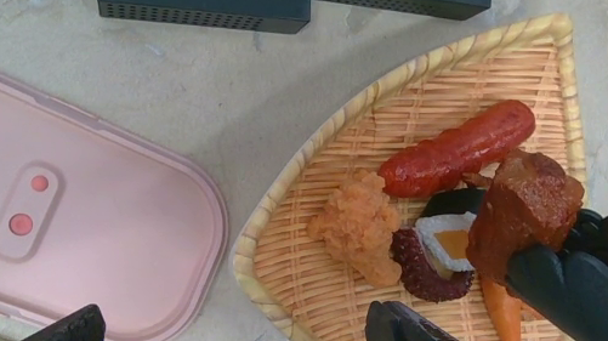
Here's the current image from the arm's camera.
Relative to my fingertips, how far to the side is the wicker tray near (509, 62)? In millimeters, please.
right: 136 millimeters
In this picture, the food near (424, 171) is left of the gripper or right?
right
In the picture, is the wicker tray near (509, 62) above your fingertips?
yes
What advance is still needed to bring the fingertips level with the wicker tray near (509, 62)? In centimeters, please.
17.1 centimeters
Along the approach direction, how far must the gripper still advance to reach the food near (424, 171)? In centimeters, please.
11.2 centimeters
